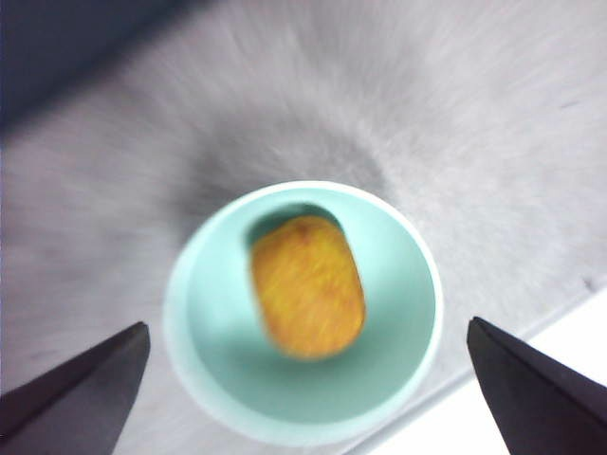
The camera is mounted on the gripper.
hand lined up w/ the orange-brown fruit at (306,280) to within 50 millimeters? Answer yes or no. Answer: Yes.
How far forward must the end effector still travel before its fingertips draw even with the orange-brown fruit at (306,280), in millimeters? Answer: 71 millimeters.
